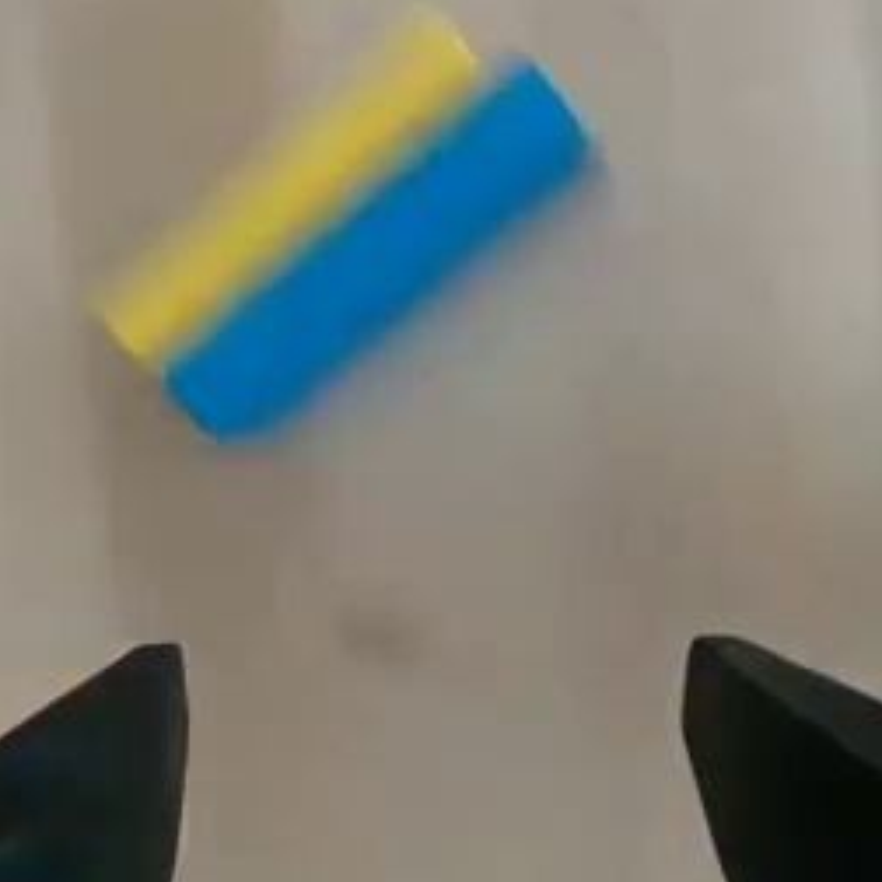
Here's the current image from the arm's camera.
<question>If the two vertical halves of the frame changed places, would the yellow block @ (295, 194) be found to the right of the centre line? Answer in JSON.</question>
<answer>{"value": "yes"}</answer>
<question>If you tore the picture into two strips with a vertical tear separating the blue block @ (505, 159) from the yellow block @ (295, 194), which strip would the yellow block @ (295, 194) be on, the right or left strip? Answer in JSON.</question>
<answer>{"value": "left"}</answer>
